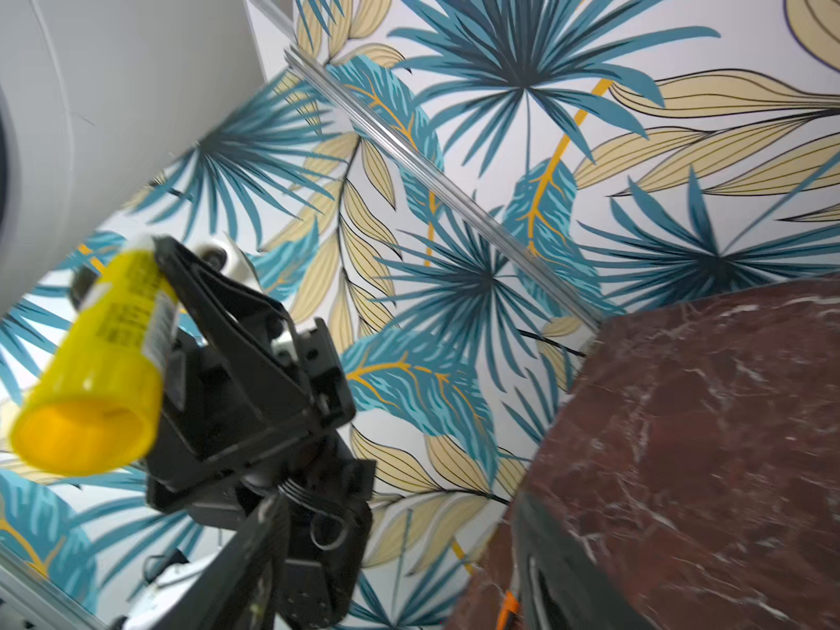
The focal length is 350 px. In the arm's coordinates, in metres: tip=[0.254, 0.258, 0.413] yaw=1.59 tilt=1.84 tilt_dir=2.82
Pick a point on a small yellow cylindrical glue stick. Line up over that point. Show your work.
Small yellow cylindrical glue stick: at (85, 427)
Spot straight below the gripper: below the image
Error right in the image ≈ -0.028 m
Error up in the image ≈ -0.012 m, ignoring height (the point only appears above the landing spot because of the viewpoint)
Image right, in the arm's axes = (cos(yaw), sin(yaw)) = (cos(1.59), sin(1.59)) = (-0.019, 1.000)
Image up, in the arm's axes = (-sin(yaw), cos(yaw)) = (-1.000, -0.019)
Move = error right · image right + error up · image up = -0.028 · (-0.019, 1.000) + (-0.012) · (-1.000, -0.019) = (0.013, -0.028) m
Target = tip + move = (0.254, 0.258) + (0.013, -0.028) = (0.267, 0.230) m
Length of the move = √(0.013² + (-0.028)²) = 0.031 m
Lined up to begin with (within 0.02 m)? 0.031 ≥ 0.02, so no
